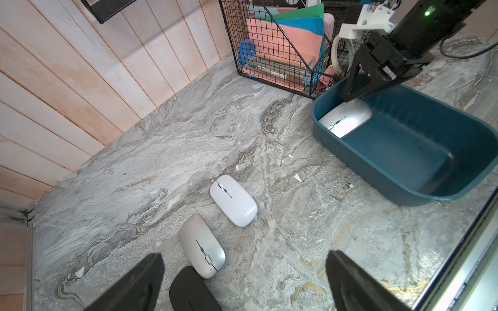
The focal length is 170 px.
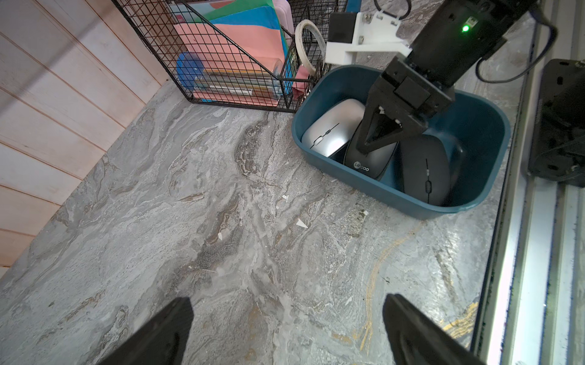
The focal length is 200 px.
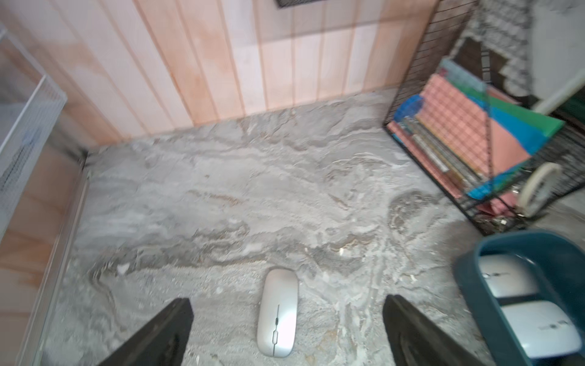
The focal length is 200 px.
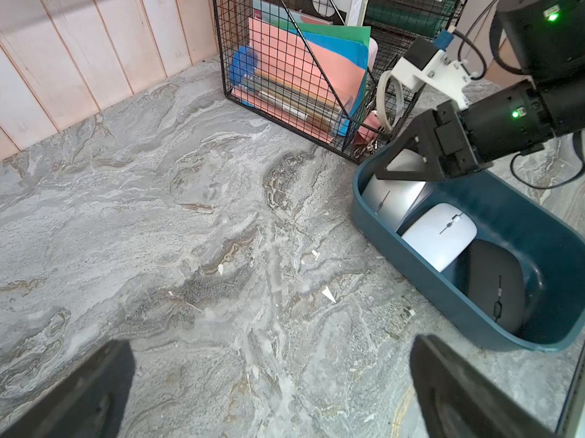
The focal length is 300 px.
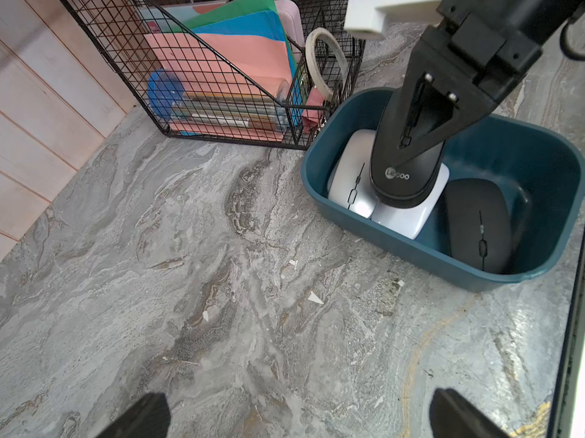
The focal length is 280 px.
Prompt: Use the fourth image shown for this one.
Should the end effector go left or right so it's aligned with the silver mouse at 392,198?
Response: right

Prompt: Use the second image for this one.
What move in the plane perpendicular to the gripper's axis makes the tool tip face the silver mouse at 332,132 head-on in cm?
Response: right by 6.6 cm and up by 1.8 cm

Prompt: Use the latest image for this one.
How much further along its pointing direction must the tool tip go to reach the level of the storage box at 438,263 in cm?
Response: about 15.5 cm

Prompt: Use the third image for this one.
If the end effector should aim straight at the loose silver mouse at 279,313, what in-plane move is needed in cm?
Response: left by 1.3 cm and down by 20.0 cm

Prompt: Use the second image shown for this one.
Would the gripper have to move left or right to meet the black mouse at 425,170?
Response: right

